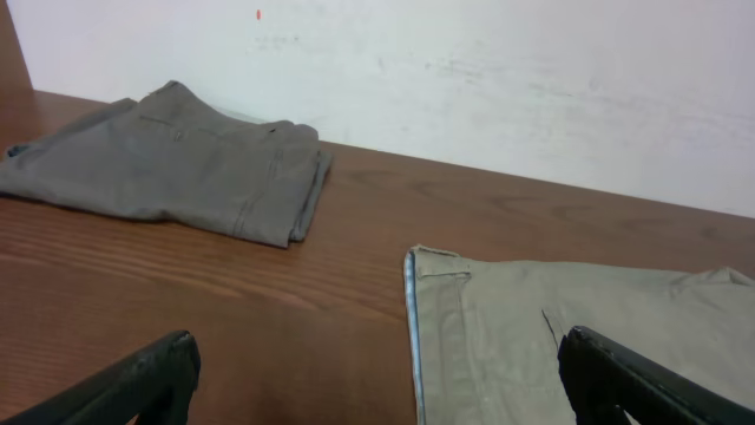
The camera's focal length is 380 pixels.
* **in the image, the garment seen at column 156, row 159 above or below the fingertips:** above
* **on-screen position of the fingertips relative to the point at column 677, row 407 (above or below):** above
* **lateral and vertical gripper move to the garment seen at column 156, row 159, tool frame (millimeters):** left: 249 / down: 61
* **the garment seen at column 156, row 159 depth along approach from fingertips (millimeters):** 334
